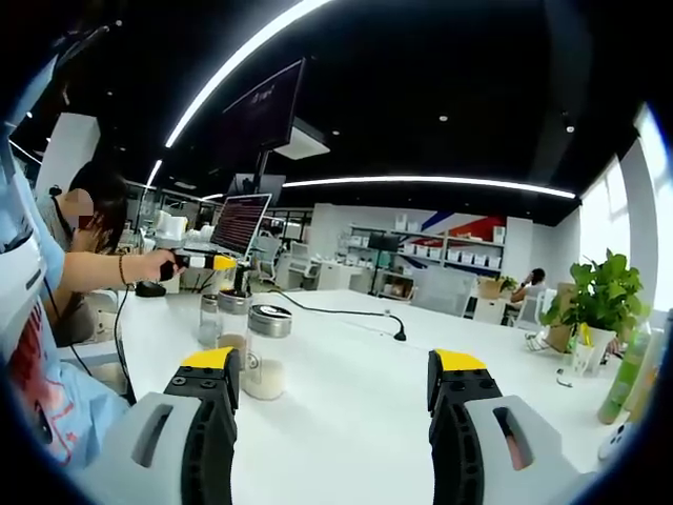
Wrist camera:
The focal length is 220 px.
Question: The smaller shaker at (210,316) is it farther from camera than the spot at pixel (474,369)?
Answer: Yes

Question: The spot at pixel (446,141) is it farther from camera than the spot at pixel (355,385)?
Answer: Yes

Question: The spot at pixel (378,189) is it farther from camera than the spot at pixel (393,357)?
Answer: Yes

